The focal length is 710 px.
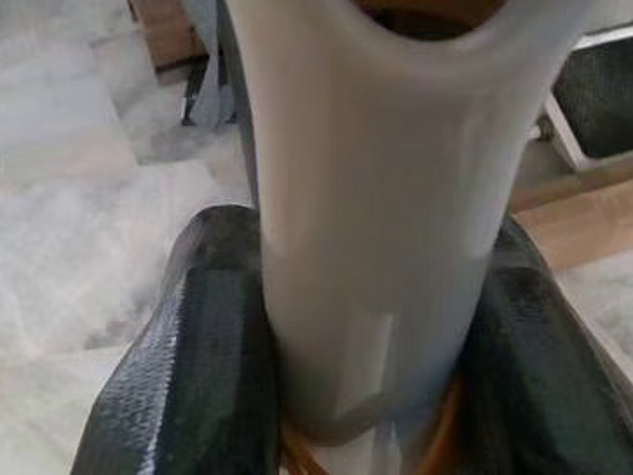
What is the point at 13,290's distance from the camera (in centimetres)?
99.6

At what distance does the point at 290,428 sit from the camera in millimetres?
75

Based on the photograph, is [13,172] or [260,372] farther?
[13,172]

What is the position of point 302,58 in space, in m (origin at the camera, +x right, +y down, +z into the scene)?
(-0.001, -0.016, 0.063)

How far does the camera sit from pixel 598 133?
1017 millimetres

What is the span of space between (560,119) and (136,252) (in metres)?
0.64

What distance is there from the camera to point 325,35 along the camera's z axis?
6.1 cm

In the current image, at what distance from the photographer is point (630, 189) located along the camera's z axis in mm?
925

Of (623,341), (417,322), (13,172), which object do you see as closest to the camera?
(417,322)

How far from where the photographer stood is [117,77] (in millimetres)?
1267

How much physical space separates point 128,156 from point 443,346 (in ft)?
3.72

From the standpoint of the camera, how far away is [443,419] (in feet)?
0.24

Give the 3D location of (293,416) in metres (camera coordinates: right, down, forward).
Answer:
(-0.002, 0.018, 0.074)

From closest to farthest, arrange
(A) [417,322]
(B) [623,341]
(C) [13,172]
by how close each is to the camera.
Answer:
(A) [417,322], (B) [623,341], (C) [13,172]

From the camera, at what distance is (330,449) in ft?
0.25

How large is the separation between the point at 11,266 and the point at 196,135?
353 mm

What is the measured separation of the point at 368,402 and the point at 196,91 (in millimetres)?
1130

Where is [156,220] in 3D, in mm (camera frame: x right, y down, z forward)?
(-240, -26, 1060)

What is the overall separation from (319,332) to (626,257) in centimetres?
100.8

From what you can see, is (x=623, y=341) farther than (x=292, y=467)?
Yes

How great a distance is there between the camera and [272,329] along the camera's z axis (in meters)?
0.07

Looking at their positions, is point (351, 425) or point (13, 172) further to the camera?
point (13, 172)

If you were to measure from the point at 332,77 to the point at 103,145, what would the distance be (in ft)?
3.82
